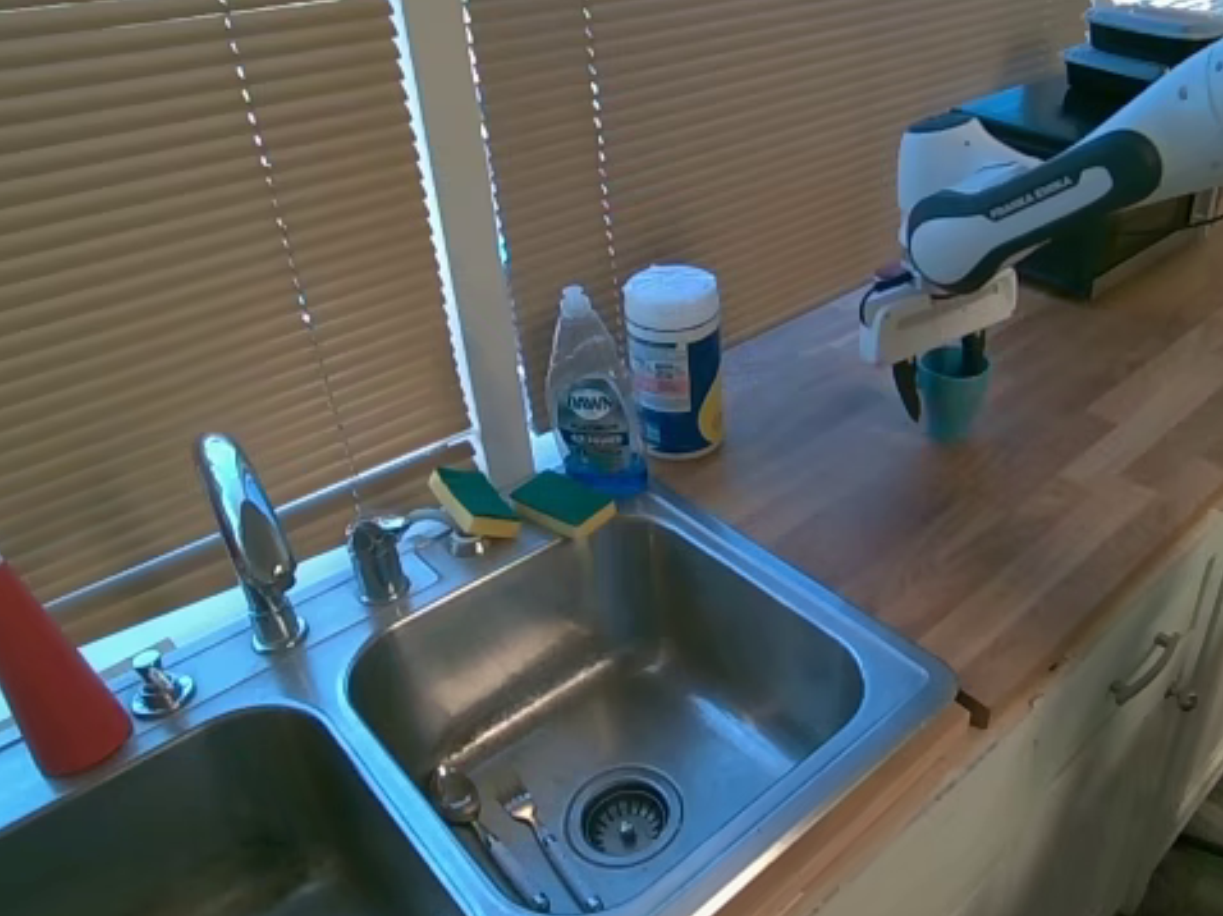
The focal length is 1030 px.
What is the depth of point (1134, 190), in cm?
81.9
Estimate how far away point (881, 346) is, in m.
1.111
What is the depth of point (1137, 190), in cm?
81.8
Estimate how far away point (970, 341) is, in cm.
119.3
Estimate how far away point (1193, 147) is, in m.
0.797
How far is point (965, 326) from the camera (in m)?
1.159
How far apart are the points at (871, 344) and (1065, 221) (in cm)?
30.0
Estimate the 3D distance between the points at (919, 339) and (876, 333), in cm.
6.1
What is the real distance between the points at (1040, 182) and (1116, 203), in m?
0.065
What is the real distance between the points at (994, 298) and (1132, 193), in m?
0.346
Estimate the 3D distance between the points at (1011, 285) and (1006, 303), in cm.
2.3
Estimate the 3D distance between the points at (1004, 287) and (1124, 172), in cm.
35.1
